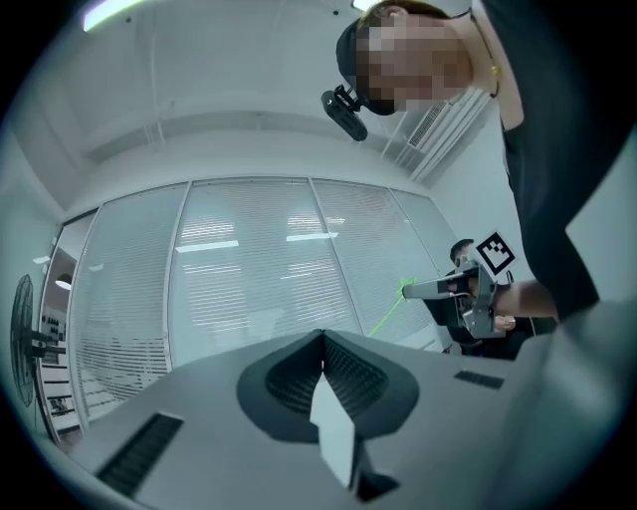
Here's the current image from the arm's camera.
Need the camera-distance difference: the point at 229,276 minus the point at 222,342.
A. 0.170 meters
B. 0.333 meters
A
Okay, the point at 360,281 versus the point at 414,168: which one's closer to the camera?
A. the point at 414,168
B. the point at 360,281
B
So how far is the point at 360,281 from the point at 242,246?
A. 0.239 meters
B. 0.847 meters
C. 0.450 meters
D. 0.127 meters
B
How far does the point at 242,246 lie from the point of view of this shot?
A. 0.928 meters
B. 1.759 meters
A
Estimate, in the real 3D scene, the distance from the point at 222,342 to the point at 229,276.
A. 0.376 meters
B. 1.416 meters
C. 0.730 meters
A
